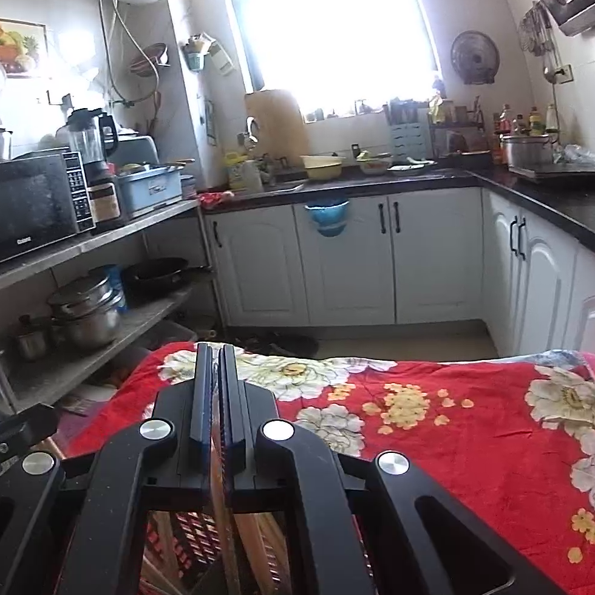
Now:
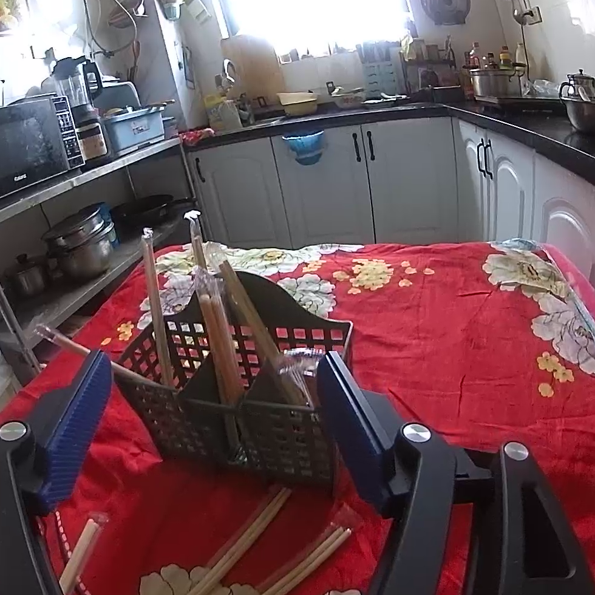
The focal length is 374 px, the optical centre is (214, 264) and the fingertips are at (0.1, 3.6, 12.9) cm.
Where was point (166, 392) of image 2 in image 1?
out of view
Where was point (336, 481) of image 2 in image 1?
out of view
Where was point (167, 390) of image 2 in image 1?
[173, 593]
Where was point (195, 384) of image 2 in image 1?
[203, 592]
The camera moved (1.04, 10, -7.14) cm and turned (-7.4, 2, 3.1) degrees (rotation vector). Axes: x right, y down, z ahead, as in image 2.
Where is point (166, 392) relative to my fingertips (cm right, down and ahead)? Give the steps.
Same point in image 1: out of view, so can't triangulate
Depth by eye ≈ 27.0 cm
Right of the camera ≈ -3.6 cm
Down from the camera ≈ 9.7 cm
From the fingertips = (right, down, depth) − fingertips = (-3.6, 9.7, 27.0) − (0.1, 3.6, 12.9) = (-3.7, 6.1, 14.1) cm
Between the fingers? no
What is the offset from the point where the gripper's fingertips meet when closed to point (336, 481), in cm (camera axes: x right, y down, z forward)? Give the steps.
Same point in image 1: out of view, so can't triangulate
Depth by eye ≈ 23.7 cm
Right of the camera ≈ 9.2 cm
Down from the camera ≈ 16.4 cm
From the fingertips = (right, down, depth) − fingertips = (9.2, 16.4, 23.7) − (0.1, 3.6, 12.9) = (9.1, 12.8, 10.8) cm
Between the fingers? no
